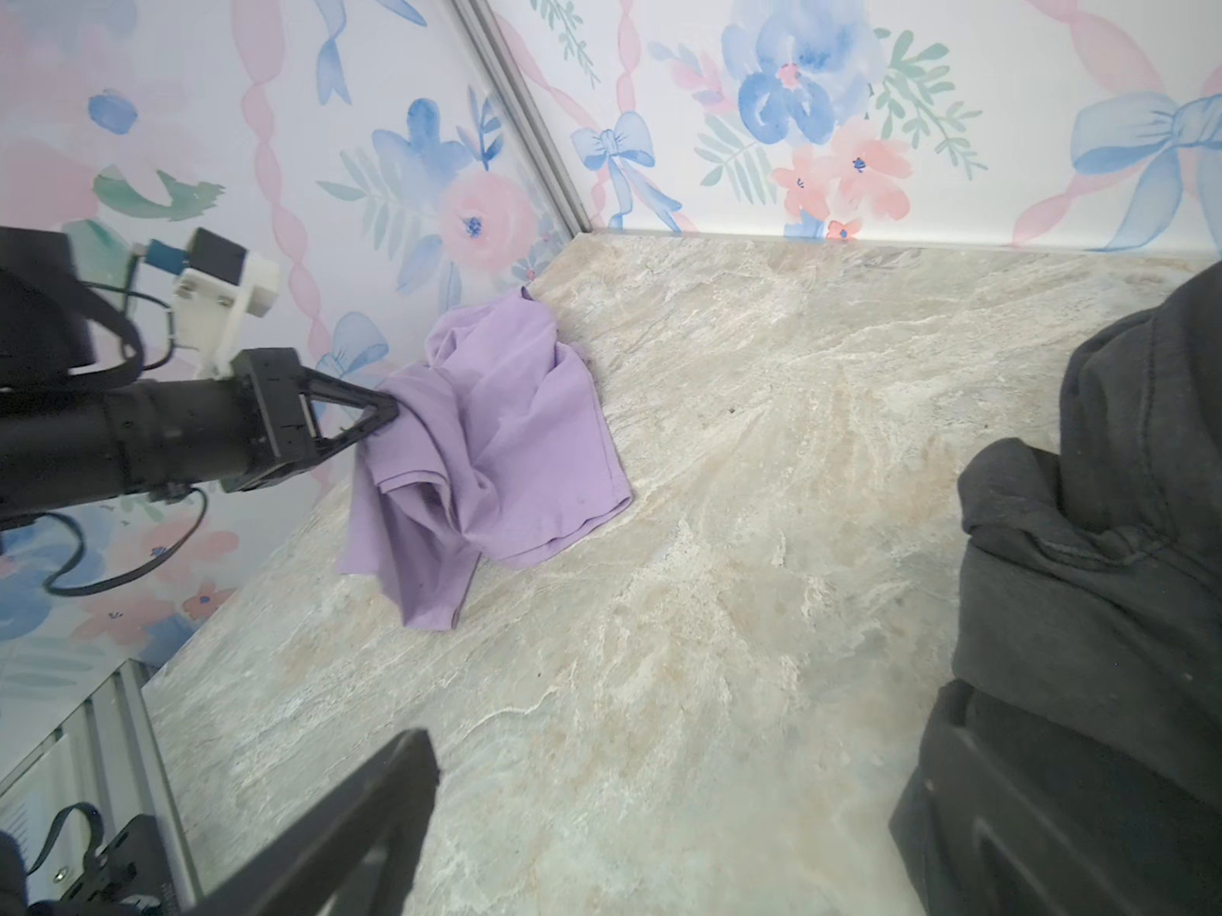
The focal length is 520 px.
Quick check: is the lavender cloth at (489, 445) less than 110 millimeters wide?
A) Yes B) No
B
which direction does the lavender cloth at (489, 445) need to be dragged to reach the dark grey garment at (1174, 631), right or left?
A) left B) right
B
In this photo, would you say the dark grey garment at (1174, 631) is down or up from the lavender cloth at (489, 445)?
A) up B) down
B
